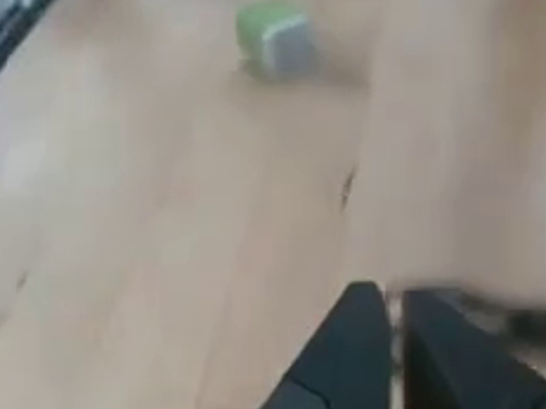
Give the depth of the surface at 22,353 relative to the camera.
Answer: 324 millimeters
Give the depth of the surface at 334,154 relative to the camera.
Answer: 387 millimeters
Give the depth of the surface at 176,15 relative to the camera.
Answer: 515 millimeters
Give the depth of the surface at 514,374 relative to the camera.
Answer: 75 millimeters
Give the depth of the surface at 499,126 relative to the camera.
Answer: 384 millimeters
